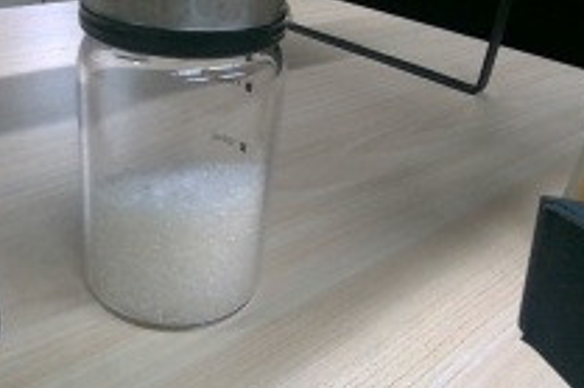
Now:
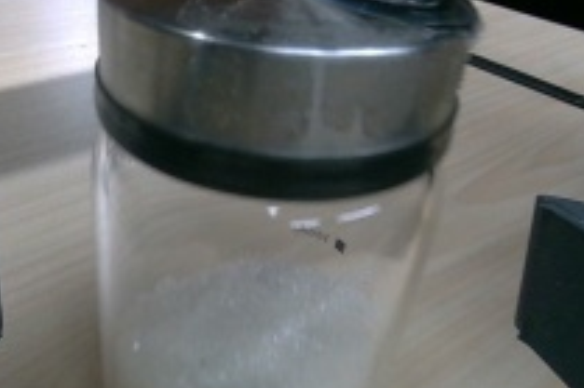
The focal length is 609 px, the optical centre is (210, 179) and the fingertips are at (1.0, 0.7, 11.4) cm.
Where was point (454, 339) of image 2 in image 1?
[336, 230]
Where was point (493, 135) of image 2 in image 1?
[392, 110]
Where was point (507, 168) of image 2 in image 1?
[399, 132]
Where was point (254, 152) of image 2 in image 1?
[164, 29]
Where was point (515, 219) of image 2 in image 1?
[399, 162]
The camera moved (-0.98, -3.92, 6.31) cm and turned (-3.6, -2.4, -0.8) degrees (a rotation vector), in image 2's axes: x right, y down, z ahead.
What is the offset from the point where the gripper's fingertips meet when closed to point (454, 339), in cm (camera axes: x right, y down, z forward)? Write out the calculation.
In image 1: (336, 230)
Lens distortion: small
With the camera's turn undone = (336, 230) rotated by (3.6, 2.4, 0.8) degrees = (362, 194)
Shift in y = 194 - 339 = -145 px
Pixels from centre = 194 - 179 = 15 px
Depth = (focal length * move down - pixels from centre * move ahead) / shift = (609 * (-3.92) - 15 * 6.31) / (-145) = (-2387.28 - 94.65) / (-145) = -2481.93 / (-145) = 17.1 cm
Right of the camera = (x - centre x) * depth / focal length = (454 - 210) * 17.1 / 609 = 6.9 cm
Down from the camera = (y - centre y) * depth / focal length = (339 - 179) * 17.1 / 609 = 4.5 cm
Offset = (right, down, depth) - fingertips = (6.9, 4.5, 17.1) - (1.0, 0.7, 11.4) = (5.9, 3.8, 5.7) cm
Between the fingers? no
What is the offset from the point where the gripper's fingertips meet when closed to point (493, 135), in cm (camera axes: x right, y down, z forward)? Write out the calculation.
In image 1: (392, 110)
Lens distortion: small
With the camera's turn undone = (392, 110) rotated by (3.6, 2.4, 0.8) degrees = (423, 72)
Shift in x = 423 - 493 = -70 px
Pixels from centre = 423 - 210 = 213 px
Depth = (focal length * move right - pixels from centre * move ahead) / shift = (609 * (-0.98) - 213 * 6.31) / (-70) = (-596.82 - 1344.03) / (-70) = -1940.85 / (-70) = 27.7 cm
Right of the camera = (x - centre x) * depth / focal length = (493 - 210) * 27.7 / 609 = 12.9 cm
Down from the camera = (y - centre y) * depth / focal length = (135 - 179) * 27.7 / 609 = -2.0 cm
Offset = (right, down, depth) - fingertips = (12.9, -2.0, 27.7) - (1.0, 0.7, 11.4) = (11.9, -2.7, 16.3) cm
Between the fingers? no
